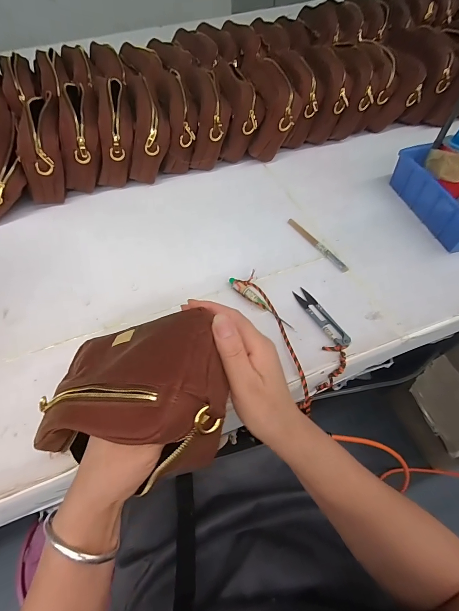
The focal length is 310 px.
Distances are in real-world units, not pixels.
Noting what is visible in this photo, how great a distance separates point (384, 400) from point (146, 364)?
3.915 feet

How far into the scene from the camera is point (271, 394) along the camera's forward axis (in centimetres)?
24.0

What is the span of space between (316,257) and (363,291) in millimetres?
84

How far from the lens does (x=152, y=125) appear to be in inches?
20.01

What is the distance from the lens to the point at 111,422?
0.209 m

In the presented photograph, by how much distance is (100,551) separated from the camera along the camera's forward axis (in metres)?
0.230

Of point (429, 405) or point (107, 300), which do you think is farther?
point (429, 405)

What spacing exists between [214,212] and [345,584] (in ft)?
1.780

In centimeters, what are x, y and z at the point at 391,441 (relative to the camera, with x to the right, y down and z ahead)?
(61.2, 51.7, 116.0)

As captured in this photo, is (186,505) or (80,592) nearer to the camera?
(80,592)

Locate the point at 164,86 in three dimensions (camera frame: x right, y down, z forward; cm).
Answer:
(-12.2, -41.0, 57.3)

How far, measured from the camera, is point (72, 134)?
1.593 ft

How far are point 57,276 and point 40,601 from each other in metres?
0.373

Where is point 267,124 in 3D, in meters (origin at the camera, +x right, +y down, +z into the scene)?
(0.068, -0.328, 0.554)

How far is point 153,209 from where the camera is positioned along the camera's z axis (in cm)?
55.9

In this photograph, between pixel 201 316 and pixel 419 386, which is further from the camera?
pixel 419 386

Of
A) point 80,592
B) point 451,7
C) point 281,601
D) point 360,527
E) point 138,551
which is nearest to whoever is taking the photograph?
point 80,592

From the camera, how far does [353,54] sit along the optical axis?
1.856 feet

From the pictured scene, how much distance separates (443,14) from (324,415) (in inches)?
50.18

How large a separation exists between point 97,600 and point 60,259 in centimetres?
42.0

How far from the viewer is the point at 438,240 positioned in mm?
477

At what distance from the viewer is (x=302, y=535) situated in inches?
15.73

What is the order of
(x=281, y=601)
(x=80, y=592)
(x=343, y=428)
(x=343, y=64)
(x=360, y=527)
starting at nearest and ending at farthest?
(x=80, y=592) < (x=360, y=527) < (x=281, y=601) < (x=343, y=64) < (x=343, y=428)
